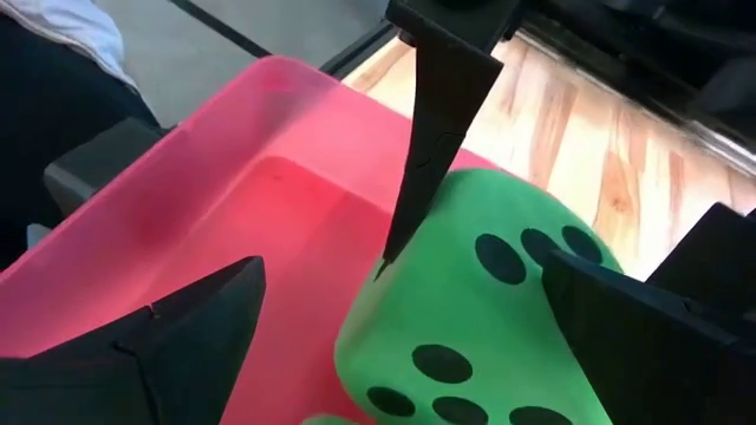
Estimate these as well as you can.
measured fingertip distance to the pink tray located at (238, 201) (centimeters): 14.4
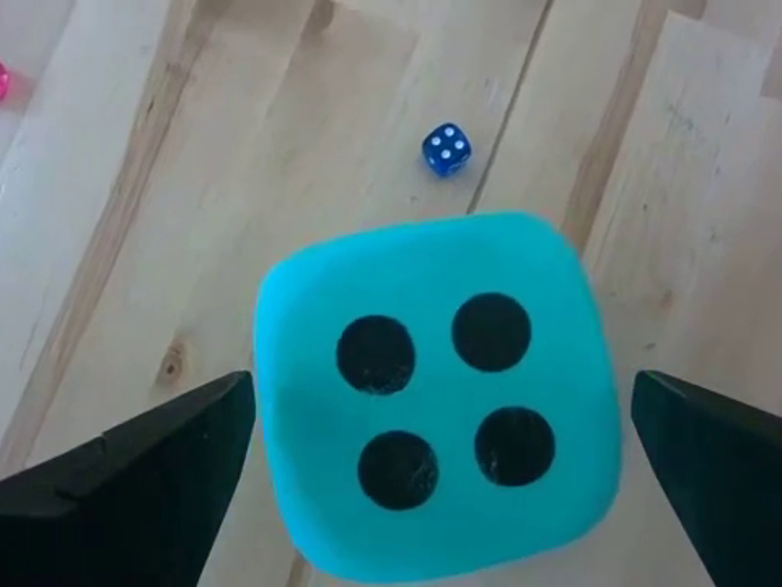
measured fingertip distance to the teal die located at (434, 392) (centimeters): 0.4
